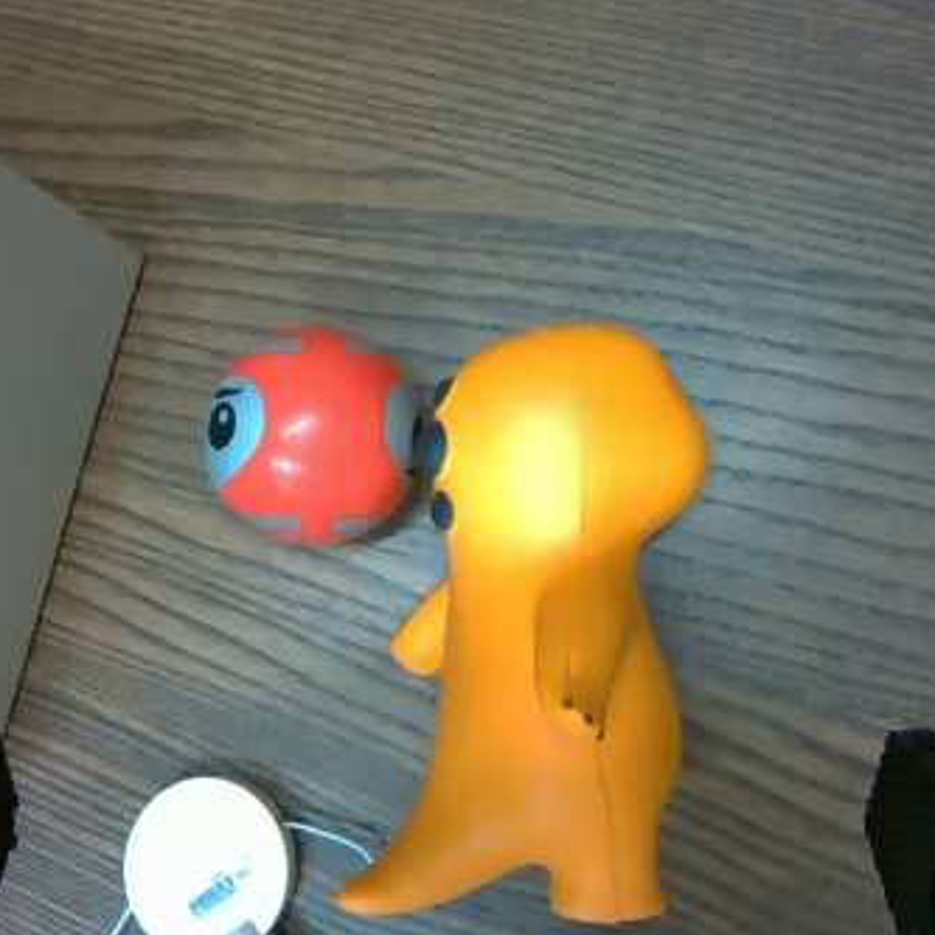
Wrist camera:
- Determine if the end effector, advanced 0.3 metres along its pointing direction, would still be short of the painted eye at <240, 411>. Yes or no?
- no
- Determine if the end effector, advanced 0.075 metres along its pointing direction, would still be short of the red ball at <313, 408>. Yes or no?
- yes
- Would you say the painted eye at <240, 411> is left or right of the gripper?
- left
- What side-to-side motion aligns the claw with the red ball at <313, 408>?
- left 2.9 centimetres
